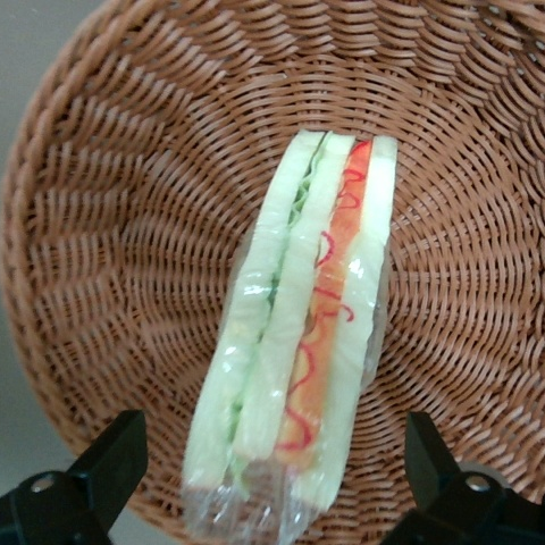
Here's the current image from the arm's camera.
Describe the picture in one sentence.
A plastic-wrapped sandwich with green and orange fillings and red squiggles lies in a round brown wicker basket, with two black gripper fingers at the bottom edge.
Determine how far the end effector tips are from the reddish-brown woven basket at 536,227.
15.6 centimetres
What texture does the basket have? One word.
Woven
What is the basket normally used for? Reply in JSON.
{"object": "basket", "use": "holding or carrying items"}
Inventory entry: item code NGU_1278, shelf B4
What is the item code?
NGU_1278
